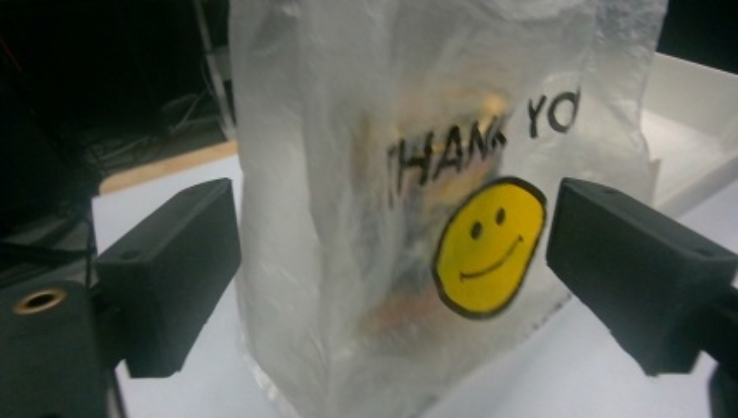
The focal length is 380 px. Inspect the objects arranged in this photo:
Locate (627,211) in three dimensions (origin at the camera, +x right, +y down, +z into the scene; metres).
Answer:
(0.056, 0.000, 0.081)

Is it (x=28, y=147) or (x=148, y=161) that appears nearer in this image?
(x=28, y=147)

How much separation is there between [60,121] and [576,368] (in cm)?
209.3

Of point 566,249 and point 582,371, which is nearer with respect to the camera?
point 566,249

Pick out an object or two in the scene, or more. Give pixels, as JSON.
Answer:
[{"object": "bag", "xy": [436, 201]}]

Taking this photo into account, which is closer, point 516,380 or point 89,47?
point 516,380

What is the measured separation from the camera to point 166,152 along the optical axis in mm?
1698

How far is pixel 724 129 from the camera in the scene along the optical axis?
47.9 centimetres

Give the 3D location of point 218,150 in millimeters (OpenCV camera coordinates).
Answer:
(-206, -80, 515)

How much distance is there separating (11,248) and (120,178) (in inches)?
38.36

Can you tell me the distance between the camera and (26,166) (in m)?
1.200

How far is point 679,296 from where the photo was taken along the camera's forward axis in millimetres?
67

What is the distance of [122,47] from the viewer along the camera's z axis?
144.5 centimetres

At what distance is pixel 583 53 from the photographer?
232 millimetres

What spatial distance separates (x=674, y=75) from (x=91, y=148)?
207.0 cm

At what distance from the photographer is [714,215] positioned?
0.396 m

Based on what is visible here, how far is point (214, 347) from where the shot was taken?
0.948 feet
